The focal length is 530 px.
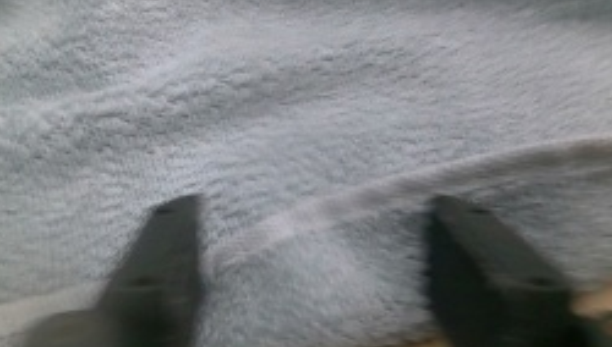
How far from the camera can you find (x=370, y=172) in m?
0.13

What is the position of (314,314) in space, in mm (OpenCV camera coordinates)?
(2, 28, 106)

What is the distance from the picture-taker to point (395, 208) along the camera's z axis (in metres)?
0.13

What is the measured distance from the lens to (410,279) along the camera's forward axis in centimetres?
11.7

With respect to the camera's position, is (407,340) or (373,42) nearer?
(407,340)

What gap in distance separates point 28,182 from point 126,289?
0.07 metres

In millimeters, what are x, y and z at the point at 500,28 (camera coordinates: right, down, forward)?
(61, -45, 174)

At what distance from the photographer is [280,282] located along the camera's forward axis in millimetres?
113

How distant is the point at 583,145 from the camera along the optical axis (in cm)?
13.5

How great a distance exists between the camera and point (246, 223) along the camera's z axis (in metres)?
0.12

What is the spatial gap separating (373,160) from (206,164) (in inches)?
1.68

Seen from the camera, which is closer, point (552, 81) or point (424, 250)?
point (424, 250)

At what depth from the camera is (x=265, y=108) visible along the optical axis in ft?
0.50

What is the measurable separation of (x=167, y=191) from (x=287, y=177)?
30 millimetres

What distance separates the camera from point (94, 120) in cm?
13.8

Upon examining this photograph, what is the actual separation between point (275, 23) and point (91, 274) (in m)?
0.10

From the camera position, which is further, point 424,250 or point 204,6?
point 204,6

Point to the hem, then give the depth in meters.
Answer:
[339, 211], 0.126 meters
